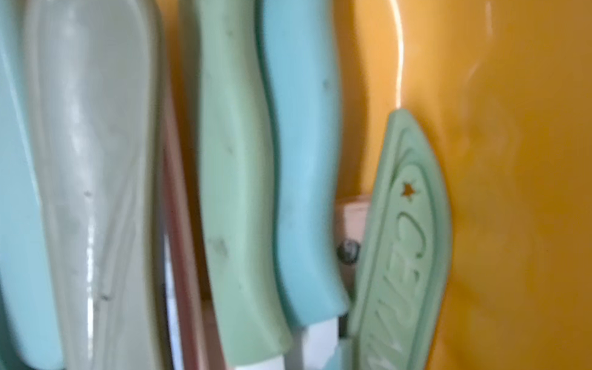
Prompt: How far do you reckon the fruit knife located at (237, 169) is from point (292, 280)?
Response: approx. 2 centimetres

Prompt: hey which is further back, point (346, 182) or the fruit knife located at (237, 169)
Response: point (346, 182)

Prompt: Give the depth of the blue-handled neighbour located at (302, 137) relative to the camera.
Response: approx. 8 centimetres

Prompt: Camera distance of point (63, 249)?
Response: approx. 7 centimetres

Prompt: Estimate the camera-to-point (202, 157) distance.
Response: approx. 8 centimetres

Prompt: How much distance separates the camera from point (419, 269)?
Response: approx. 8 centimetres

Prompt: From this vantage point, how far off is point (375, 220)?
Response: approx. 9 centimetres

